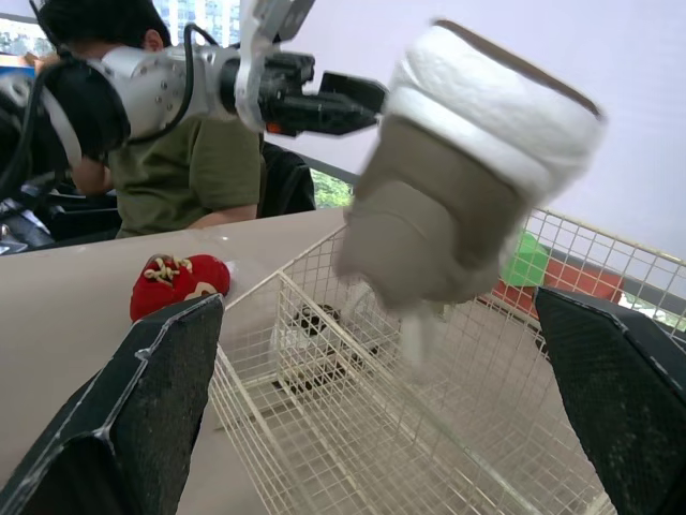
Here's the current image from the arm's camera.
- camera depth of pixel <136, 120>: 30.2 centimetres.
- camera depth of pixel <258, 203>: 90.2 centimetres.
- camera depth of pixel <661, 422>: 6.1 centimetres.
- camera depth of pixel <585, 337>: 7.9 centimetres.
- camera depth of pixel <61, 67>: 26.5 centimetres.
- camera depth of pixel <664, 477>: 6.1 centimetres.
